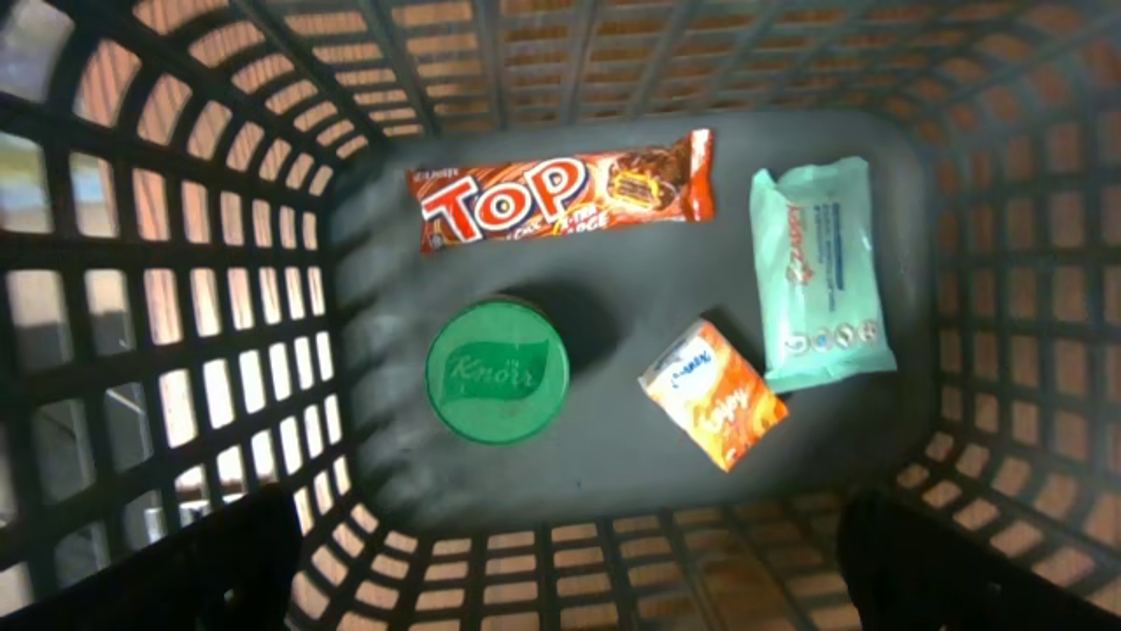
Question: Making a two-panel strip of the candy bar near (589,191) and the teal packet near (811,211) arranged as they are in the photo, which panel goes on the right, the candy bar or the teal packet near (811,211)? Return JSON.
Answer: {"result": "the teal packet"}

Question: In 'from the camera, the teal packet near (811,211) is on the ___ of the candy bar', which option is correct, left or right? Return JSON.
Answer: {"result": "right"}

